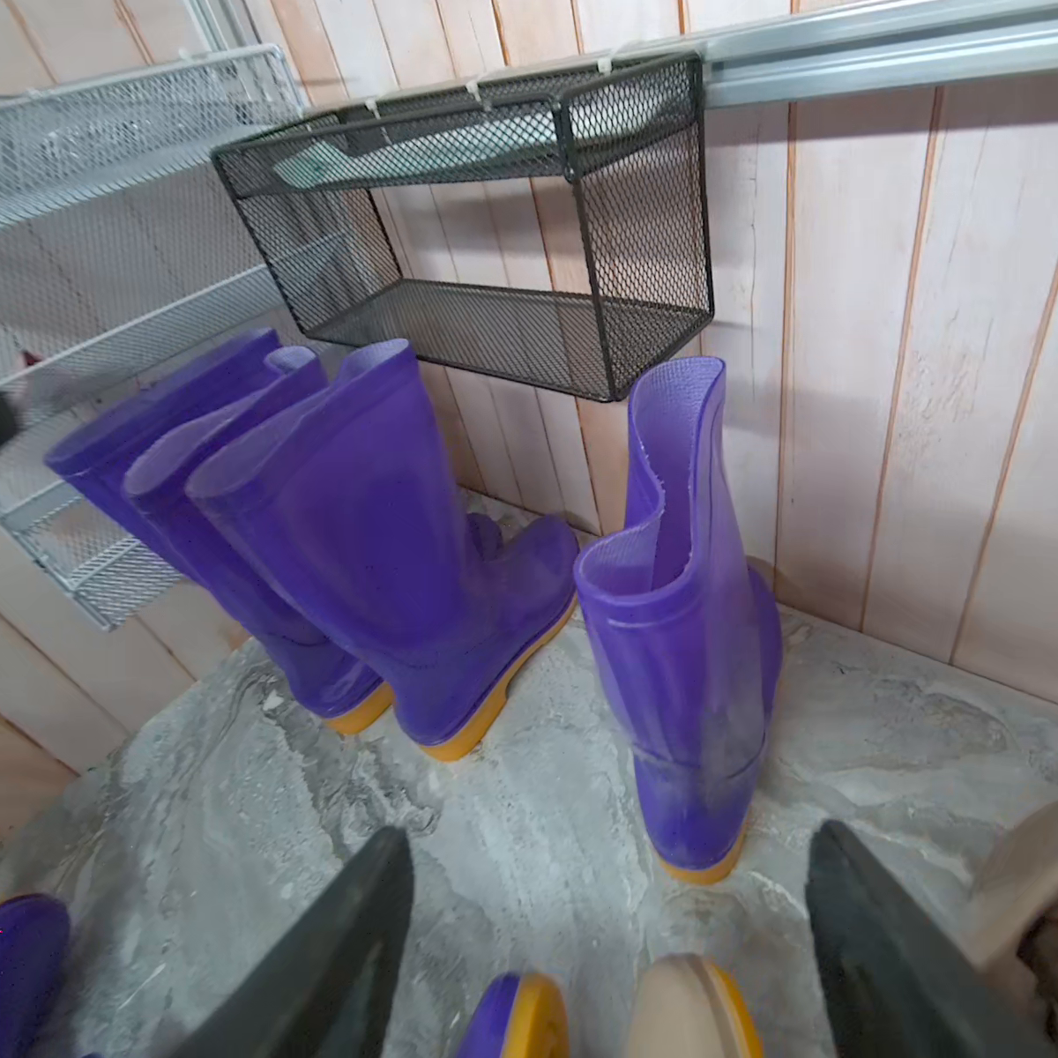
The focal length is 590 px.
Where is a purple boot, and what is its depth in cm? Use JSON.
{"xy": [680, 611], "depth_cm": 19.5}
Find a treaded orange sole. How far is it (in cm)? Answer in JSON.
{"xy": [463, 743], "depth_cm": 46.6}
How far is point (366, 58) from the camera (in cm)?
48.9
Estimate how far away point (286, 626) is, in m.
0.422
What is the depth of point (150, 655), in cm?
61.1
